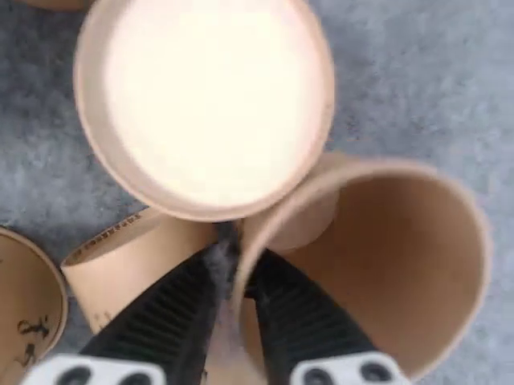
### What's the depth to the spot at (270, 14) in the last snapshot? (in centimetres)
9.1 centimeters

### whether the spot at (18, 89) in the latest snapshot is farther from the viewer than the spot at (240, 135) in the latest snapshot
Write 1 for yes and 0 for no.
1

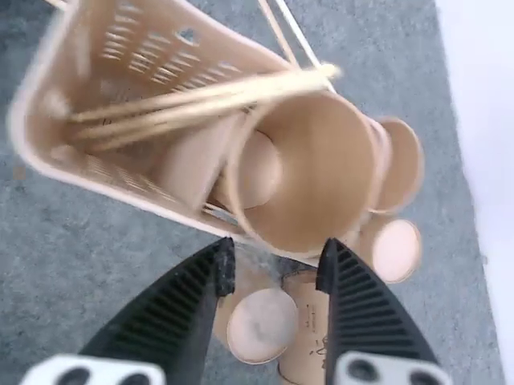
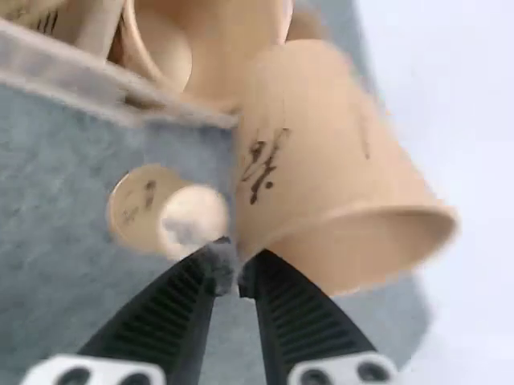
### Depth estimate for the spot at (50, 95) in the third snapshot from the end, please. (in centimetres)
14.2 centimeters

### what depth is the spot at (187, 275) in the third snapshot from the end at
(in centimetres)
11.0 centimeters

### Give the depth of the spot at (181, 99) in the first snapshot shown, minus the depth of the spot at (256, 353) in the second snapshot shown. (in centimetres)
-16.1 centimeters

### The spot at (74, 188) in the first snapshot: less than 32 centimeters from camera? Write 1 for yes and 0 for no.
1

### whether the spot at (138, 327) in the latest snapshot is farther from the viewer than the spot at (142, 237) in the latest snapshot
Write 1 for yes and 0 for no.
0

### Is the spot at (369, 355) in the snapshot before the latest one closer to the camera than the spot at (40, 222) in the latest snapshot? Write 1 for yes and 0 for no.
1

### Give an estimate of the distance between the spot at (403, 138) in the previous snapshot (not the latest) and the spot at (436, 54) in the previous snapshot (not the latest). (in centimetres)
16.2 centimeters

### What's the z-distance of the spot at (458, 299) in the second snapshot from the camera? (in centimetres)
45.0 centimeters

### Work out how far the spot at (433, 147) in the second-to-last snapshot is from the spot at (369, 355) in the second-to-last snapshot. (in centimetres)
38.2 centimeters

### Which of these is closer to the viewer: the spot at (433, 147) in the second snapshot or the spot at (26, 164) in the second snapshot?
the spot at (26, 164) in the second snapshot

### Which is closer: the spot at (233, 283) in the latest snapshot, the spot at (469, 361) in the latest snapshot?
the spot at (233, 283) in the latest snapshot

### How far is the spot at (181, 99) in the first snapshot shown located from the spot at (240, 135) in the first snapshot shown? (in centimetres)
1.7 centimeters

